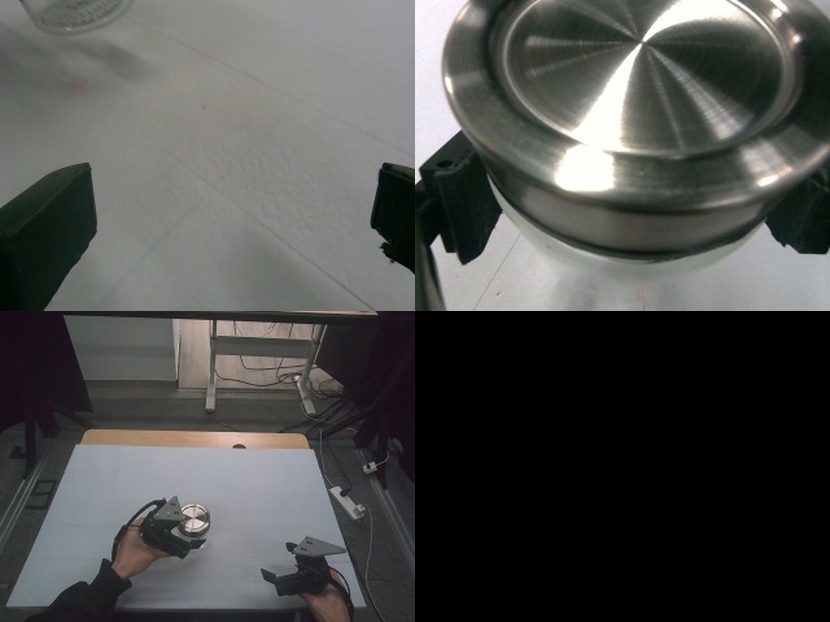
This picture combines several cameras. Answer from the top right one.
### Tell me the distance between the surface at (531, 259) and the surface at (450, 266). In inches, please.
2.0

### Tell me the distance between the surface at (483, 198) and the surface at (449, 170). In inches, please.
0.6

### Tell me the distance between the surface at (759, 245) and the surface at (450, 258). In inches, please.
8.1

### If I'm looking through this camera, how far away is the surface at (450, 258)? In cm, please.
17.7

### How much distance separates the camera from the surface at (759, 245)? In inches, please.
7.7

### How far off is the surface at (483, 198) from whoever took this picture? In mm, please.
81

